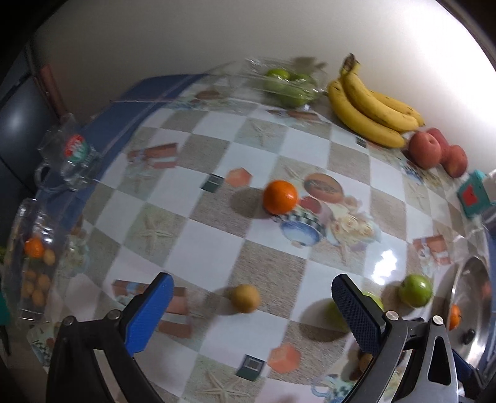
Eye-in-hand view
gripper aperture needed for the small tan fruit at (244, 298) in centimetres? Just the number.
2.4

Depth reading at the small tan fruit at (244, 298) in centimetres? Just the number.
14.3

